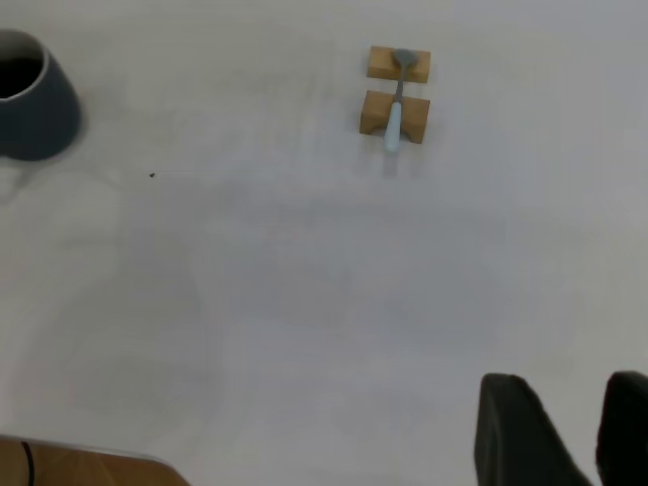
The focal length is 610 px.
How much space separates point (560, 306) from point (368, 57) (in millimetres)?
319

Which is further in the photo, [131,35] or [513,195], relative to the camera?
[131,35]

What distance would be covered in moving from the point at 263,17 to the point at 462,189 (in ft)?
0.965

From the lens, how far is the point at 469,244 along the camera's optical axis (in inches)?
21.13

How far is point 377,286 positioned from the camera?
0.516m

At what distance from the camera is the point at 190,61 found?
25.17 inches

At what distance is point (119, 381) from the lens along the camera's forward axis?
47.5 cm

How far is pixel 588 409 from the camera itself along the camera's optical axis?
468mm

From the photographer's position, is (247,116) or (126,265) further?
(247,116)

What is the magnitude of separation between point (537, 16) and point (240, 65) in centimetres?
32.7

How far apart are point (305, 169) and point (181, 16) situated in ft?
0.797

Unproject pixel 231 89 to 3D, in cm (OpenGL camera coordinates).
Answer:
(-8.8, 16.0, -62.1)

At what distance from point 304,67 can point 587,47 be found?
0.300 m

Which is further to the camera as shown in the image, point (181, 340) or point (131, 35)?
point (131, 35)

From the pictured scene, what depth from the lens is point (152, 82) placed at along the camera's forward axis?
24.59 inches

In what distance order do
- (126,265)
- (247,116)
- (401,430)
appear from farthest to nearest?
1. (247,116)
2. (126,265)
3. (401,430)

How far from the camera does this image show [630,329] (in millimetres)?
500

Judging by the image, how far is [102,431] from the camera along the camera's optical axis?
45.6cm

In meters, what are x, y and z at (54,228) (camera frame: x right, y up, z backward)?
(-0.230, 0.018, -0.540)

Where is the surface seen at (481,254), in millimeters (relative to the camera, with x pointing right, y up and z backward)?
(140, -5, -532)

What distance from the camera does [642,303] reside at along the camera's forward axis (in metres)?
0.512

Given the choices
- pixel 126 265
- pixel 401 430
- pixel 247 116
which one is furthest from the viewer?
pixel 247 116
